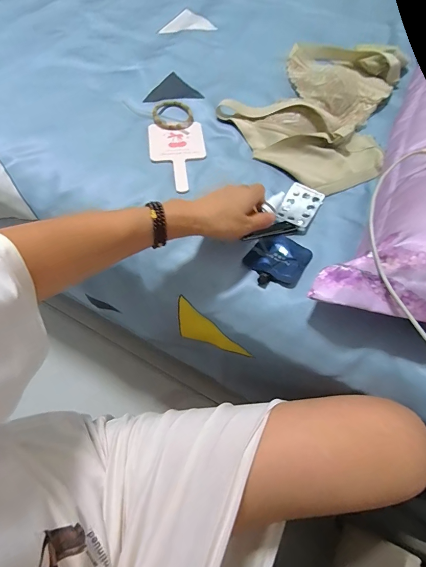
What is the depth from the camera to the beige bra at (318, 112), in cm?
55.2
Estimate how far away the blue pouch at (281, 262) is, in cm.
42.5
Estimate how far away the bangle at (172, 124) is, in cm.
55.1
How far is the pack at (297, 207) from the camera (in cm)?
46.9
